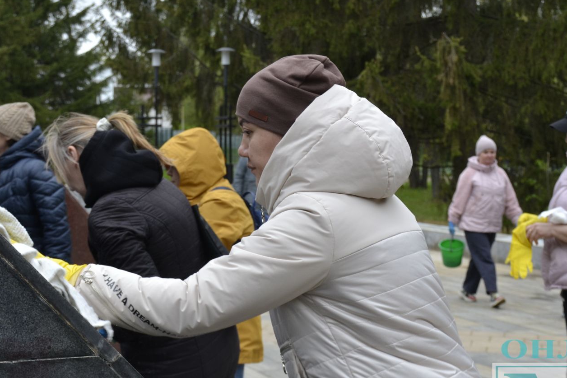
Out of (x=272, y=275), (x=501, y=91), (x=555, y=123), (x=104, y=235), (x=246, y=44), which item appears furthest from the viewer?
(x=246, y=44)

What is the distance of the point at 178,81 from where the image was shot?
21824 millimetres

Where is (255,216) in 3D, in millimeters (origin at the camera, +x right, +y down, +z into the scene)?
(-184, 179, 5506)

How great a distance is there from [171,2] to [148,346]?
19.1 meters

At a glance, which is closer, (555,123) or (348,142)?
(348,142)

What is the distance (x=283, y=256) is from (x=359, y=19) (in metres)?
17.0

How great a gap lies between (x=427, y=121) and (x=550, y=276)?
1432 centimetres

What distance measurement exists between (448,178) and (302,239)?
19160 millimetres

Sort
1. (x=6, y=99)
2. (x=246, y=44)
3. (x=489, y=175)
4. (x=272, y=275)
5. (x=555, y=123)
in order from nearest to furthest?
(x=272, y=275), (x=555, y=123), (x=489, y=175), (x=246, y=44), (x=6, y=99)

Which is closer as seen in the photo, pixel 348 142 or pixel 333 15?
pixel 348 142

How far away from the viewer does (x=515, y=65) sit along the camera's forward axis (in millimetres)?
17441

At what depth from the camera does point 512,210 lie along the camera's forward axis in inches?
386

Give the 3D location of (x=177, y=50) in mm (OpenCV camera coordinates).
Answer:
(-2741, -3570, 21860)

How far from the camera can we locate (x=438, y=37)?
18.9 meters

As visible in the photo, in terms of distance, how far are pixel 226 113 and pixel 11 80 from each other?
38.2 ft

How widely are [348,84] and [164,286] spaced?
1658 cm

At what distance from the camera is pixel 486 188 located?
9694 millimetres

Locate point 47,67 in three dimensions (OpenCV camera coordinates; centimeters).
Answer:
(-774, -400, 2770)

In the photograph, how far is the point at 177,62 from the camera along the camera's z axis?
21.9 meters

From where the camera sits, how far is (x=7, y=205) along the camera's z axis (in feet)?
15.2

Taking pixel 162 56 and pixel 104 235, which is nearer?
pixel 104 235

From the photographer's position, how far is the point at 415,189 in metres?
32.1

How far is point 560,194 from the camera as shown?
4357 mm
